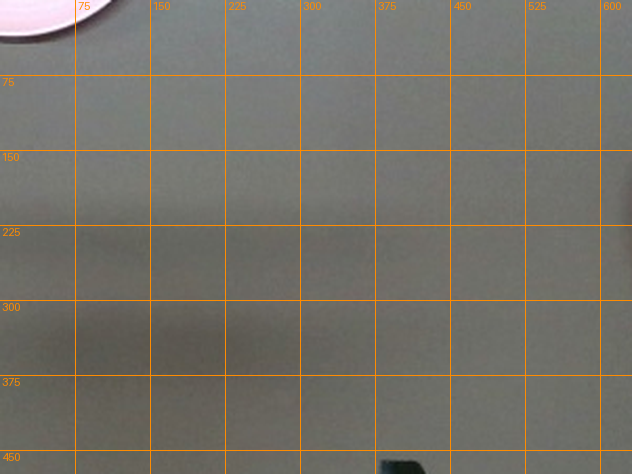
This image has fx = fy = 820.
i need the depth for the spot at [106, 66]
20.8 inches.

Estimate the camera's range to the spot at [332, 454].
24.4 inches.

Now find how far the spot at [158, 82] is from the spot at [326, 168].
5.1 inches.

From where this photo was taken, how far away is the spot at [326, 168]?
22.5 inches.

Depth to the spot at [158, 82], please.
21.1 inches.

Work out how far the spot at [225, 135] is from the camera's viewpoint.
21.8 inches.

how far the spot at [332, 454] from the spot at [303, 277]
5.3 inches.

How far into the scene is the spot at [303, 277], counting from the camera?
23.0 inches.

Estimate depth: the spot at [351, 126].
22.3 inches.

